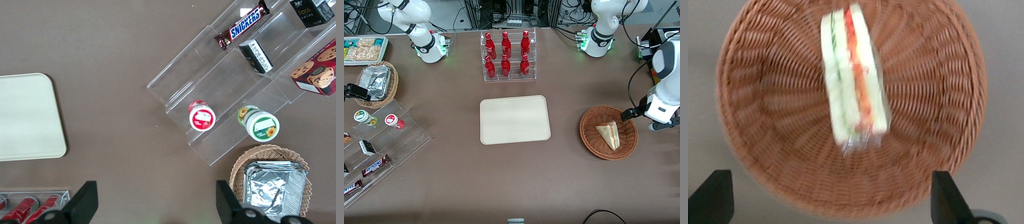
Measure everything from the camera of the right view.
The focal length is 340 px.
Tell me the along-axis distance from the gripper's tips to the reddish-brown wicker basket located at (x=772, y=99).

9.6 inches

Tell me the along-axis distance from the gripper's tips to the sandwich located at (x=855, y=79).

5.9 inches

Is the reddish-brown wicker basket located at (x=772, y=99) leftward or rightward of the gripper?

Left

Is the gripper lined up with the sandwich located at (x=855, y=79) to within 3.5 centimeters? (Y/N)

Y

